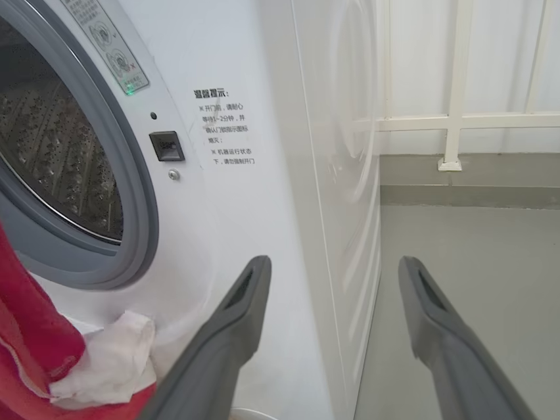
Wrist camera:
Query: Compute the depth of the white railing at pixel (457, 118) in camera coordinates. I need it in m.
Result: 1.026 m.
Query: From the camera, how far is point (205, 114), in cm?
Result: 21.2 cm.
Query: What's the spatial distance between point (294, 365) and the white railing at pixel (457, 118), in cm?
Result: 102.0 cm.
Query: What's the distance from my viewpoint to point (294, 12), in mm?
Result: 211 mm.
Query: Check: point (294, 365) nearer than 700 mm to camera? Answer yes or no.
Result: Yes.
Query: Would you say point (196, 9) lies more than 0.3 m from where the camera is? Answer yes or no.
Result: No.
